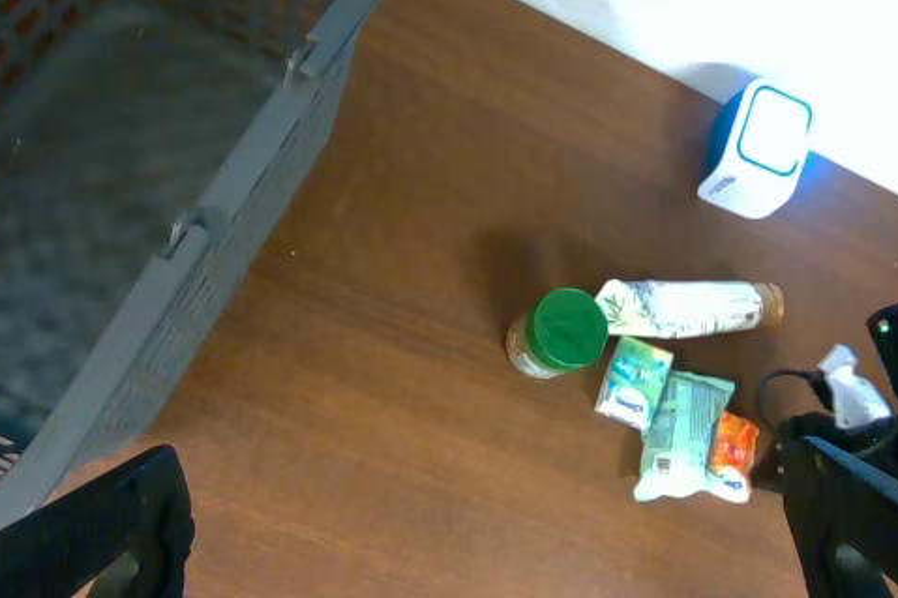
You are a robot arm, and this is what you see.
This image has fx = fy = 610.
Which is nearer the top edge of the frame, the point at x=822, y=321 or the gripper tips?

the point at x=822, y=321

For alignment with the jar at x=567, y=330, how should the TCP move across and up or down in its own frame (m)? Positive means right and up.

[0.061, -0.201]

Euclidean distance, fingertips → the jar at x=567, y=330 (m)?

0.415

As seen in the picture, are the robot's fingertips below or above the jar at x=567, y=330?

below

